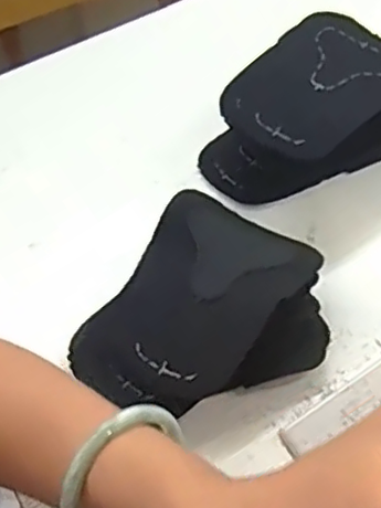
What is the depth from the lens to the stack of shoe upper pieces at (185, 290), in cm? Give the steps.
Opposite edges: (252, 222), (119, 407)
True span across the view ≈ 14.0 cm
Span in pixels = √((252 − 119)² + (407 − 222)²) = 228 px
Focal length ≈ 700 px
Depth = focal length × true span / span in pixels = 700 × 14.0 / 228 = 43.0 cm
